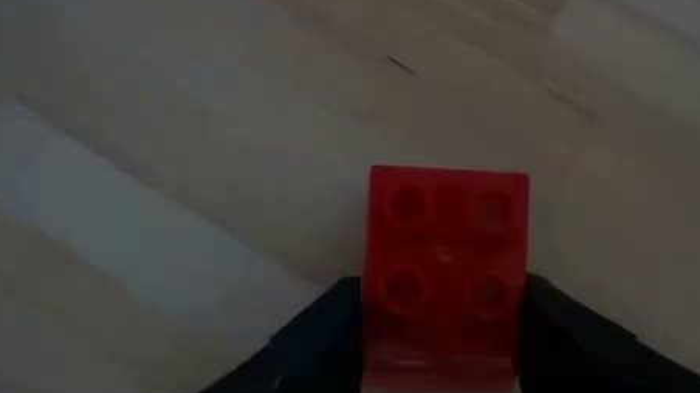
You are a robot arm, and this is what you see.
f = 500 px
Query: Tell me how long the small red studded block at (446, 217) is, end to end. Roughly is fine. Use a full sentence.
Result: The object referred to as the small red studded block at (446, 217) is roughly 4 cm long.
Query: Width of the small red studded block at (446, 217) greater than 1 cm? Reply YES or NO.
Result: YES.
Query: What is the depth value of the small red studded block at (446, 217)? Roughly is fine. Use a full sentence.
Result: The camera is separated from the small red studded block at (446, 217) by 9 cm.
